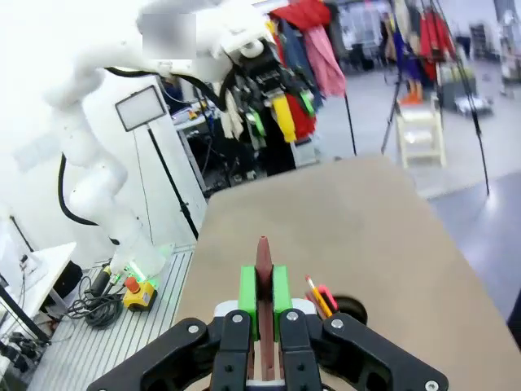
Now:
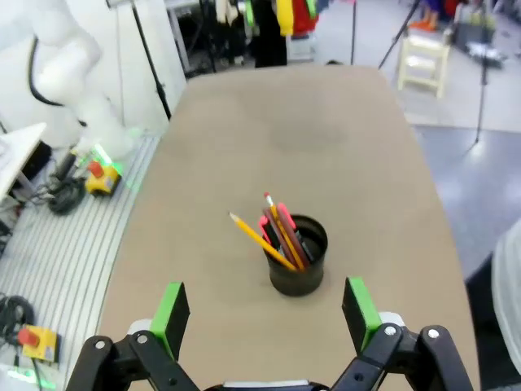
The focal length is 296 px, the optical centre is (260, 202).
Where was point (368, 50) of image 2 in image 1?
[368, 139]
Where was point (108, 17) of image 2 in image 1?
[127, 140]
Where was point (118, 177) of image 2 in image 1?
[154, 292]
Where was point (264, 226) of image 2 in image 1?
hidden
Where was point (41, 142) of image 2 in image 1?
[70, 263]
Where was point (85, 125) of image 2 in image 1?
[118, 243]
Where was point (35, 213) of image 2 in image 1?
[72, 327]
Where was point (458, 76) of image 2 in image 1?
[456, 138]
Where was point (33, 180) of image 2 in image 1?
[66, 298]
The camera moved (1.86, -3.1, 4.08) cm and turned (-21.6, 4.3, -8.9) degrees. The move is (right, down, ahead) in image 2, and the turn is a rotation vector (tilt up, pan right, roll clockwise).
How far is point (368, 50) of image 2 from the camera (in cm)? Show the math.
Match in image 1: (368, 139)
Lens distortion: too large to triangulate
Depth: about 286.1 cm
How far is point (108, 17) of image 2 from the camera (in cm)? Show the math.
Match in image 1: (127, 140)
Lens distortion: too large to triangulate
Depth: about 134.9 cm
